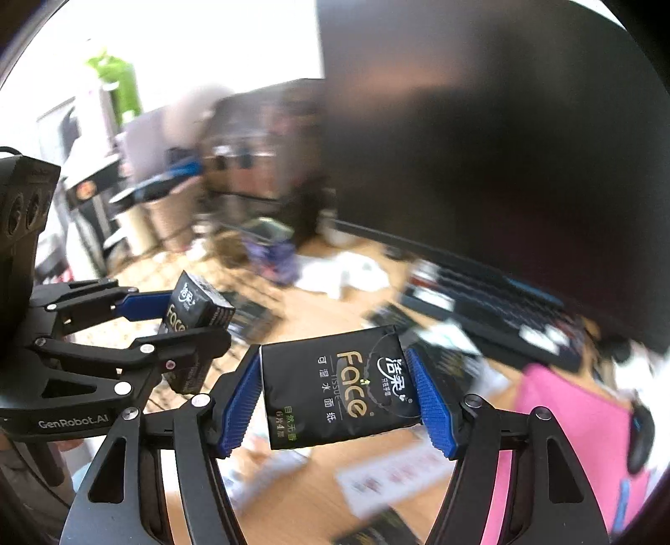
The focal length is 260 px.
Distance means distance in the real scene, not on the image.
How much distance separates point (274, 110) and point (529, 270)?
1.406ft

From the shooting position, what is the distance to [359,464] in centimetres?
20.9

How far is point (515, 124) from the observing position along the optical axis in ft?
0.50

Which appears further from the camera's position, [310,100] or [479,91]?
[310,100]

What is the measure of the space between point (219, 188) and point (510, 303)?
585mm

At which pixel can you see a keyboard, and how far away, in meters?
(494, 302), 0.327 meters

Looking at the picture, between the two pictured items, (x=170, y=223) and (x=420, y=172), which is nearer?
(x=420, y=172)

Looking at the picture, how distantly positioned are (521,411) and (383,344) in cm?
26.3

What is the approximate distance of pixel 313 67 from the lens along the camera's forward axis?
0.37 metres

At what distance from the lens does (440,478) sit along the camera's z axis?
183 mm

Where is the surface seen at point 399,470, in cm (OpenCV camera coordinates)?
(6.2, 18.0, 19.3)

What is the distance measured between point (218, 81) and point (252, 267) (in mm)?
444

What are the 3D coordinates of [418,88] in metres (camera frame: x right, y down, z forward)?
(0.080, -0.185, 0.186)

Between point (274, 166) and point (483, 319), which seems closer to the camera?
point (483, 319)

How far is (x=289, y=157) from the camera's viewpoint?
402mm

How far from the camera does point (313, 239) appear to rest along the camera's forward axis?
538mm

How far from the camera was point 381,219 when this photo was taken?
31.1 centimetres

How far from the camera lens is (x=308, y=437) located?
0.286ft

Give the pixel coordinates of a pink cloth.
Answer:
(578, 427)
